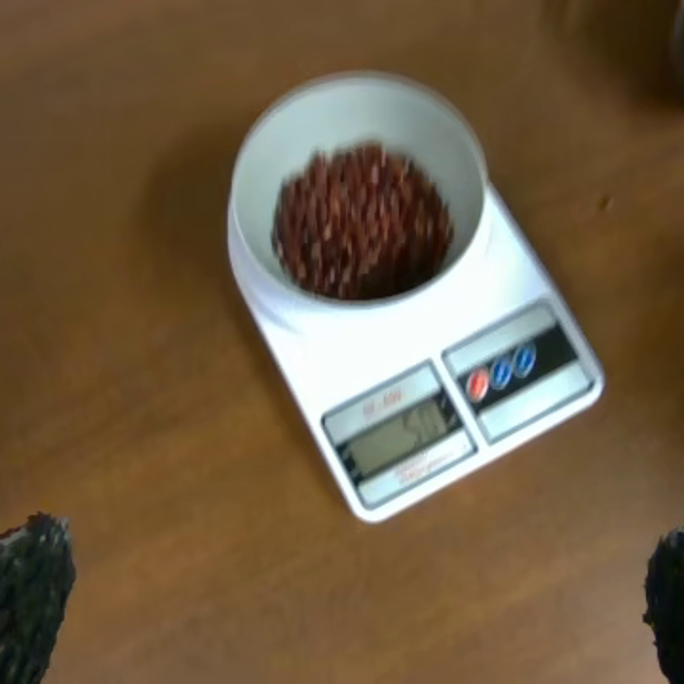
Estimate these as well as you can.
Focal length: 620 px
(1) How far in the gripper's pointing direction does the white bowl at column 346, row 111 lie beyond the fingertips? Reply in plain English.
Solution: Roughly 26.7 cm.
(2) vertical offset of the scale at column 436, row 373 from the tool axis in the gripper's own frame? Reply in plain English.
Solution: It's 8.9 cm down in the gripper's frame.
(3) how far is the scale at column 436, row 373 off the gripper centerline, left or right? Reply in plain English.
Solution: Roughly 3.5 cm right.
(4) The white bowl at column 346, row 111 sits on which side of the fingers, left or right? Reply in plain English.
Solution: I'm going with left.
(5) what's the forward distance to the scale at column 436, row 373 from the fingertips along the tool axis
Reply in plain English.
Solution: 22.2 cm ahead.
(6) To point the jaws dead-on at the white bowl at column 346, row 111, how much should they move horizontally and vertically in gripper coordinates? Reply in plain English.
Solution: You'd move 1.3 cm left and 4.0 cm up.
